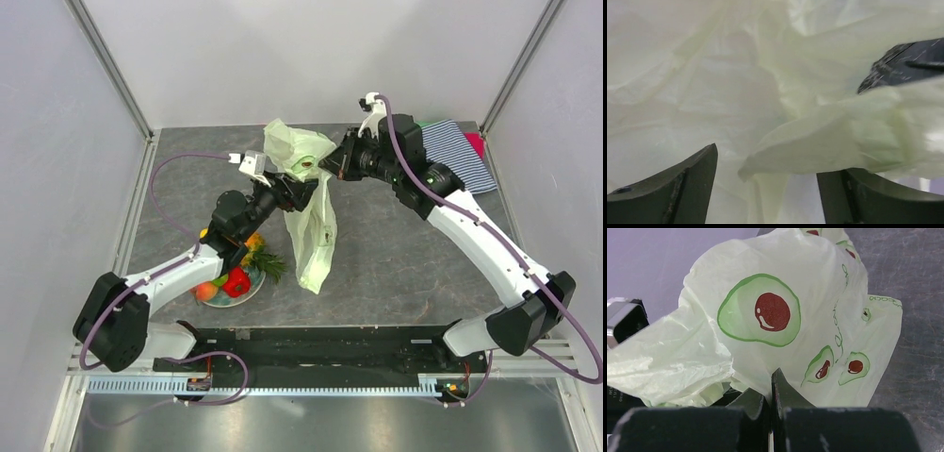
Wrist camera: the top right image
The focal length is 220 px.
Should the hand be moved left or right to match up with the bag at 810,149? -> right
